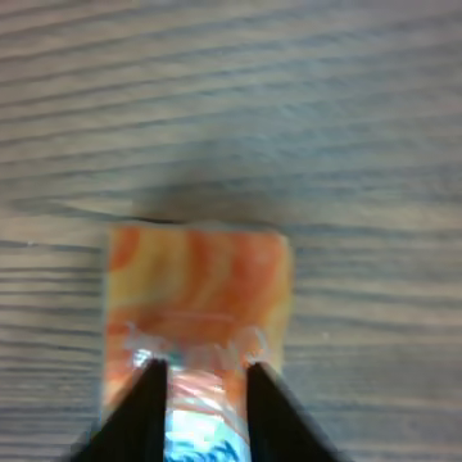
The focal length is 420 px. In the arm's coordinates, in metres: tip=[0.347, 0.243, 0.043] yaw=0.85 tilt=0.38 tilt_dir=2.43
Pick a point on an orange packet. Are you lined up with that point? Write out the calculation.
Orange packet: pixel (198, 280)
Where the gripper would land: (210, 354)
Offset right in the picture: about -0.004 m
Offset up in the picture: about 0.019 m
Picture right, in the arm's axes = (cos(yaw), sin(yaw)) = (cos(0.85), sin(0.85)) = (0.660, 0.751)
Picture up, in the arm's axes = (-sin(yaw), cos(yaw)) = (-0.751, 0.660)
Move = offset right * picture right + offset up * picture up = -0.004 * (0.660, 0.751) + 0.019 * (-0.751, 0.660) = (-0.017, 0.010) m
Target = tip + move = (0.347, 0.243) + (-0.017, 0.010) = (0.330, 0.253) m
Distance to move = sqrt((-0.017)^2 + 0.010^2) = 0.01972 m
Lined up (within 0.02 m)? 0.01972 < 0.02, so yes
